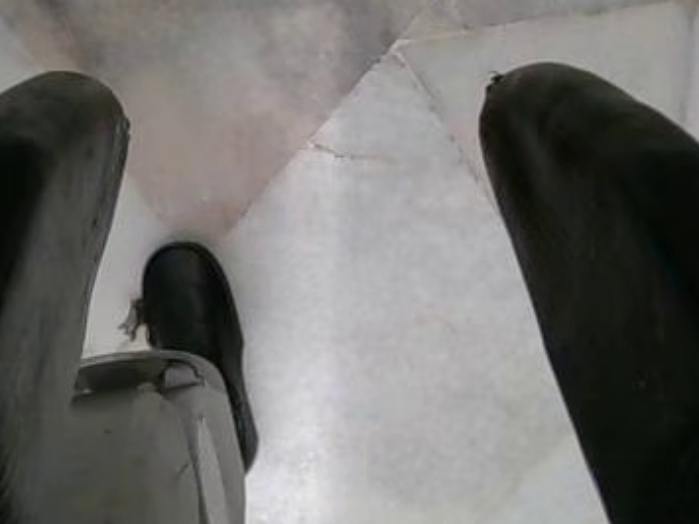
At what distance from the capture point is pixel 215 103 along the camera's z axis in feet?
2.026

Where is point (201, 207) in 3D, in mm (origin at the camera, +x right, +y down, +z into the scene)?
(-119, -44, 629)

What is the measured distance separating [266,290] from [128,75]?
0.204 m

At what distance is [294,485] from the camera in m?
0.673

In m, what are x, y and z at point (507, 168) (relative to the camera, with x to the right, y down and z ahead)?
(0.019, -0.011, 0.096)

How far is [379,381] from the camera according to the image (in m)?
0.667

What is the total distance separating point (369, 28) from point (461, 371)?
0.290m

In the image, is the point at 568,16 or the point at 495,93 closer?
the point at 495,93

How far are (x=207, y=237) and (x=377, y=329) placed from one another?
0.517 feet

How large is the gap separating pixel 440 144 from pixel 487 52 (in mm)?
84

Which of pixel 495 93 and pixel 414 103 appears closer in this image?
pixel 495 93

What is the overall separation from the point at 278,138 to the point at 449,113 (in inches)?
5.52

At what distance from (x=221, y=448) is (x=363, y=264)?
1.039 feet

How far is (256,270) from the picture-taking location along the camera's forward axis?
0.642 m

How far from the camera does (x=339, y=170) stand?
0.637 metres

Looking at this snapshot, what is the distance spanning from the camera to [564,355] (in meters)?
0.084

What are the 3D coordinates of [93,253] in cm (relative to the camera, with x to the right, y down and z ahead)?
(-2.9, -0.1, 8.7)

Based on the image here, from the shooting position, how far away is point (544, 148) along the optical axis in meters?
0.087

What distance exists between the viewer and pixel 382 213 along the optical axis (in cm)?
64.6

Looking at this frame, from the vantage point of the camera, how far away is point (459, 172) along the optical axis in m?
0.648

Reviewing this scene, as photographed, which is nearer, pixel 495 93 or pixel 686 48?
pixel 495 93
